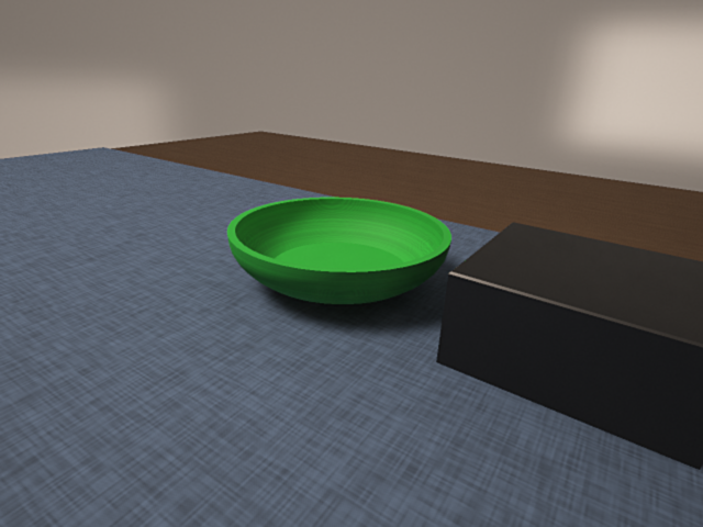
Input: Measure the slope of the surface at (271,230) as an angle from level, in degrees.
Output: 55
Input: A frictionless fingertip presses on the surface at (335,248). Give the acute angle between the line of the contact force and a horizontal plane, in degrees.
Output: 90
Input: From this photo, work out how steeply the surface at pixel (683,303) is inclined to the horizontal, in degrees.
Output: 0
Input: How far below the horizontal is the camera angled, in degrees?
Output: 24
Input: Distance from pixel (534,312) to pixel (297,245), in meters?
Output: 0.177
